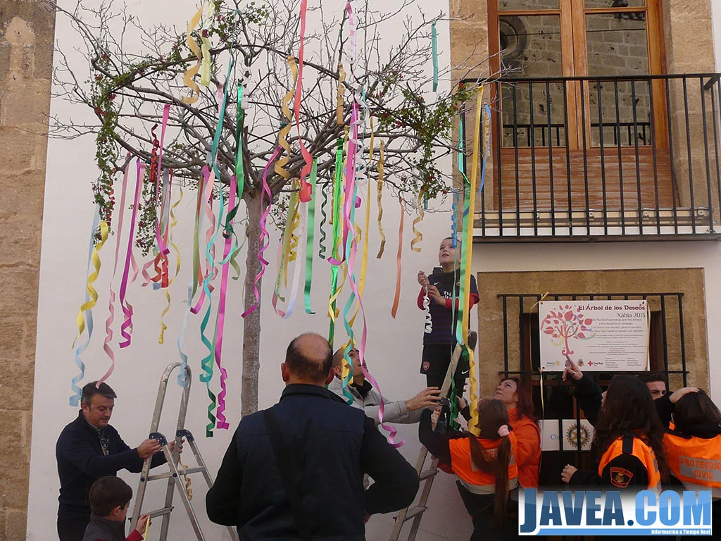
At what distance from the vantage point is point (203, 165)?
439cm

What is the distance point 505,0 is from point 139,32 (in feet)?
9.17

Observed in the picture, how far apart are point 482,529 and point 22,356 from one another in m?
3.38

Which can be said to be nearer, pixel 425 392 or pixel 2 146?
pixel 425 392

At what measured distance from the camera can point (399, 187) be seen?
4973mm

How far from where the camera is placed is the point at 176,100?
4.13 meters

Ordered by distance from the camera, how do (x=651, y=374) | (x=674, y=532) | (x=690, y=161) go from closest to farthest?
(x=674, y=532)
(x=651, y=374)
(x=690, y=161)

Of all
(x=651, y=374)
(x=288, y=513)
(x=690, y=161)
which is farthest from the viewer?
(x=690, y=161)

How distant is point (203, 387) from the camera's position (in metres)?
5.54

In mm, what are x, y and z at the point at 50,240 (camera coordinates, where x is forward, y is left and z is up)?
(5707, 2224, 215)

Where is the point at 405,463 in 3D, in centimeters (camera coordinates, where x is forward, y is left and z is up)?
(271, -15, -66)

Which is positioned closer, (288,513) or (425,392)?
(288,513)

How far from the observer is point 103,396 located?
4.46m

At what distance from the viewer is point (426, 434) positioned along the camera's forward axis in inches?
178

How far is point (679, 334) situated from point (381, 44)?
9.53 ft

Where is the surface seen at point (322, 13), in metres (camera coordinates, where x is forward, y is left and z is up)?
(5.54, 0.27, 1.79)

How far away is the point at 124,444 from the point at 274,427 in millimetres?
2568

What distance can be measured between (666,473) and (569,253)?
2151 millimetres

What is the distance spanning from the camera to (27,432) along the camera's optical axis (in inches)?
217

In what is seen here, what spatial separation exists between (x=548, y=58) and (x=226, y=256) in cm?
357

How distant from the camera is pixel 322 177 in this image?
16.3 ft

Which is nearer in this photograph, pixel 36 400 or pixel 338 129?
pixel 338 129

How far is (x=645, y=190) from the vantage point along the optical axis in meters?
5.77
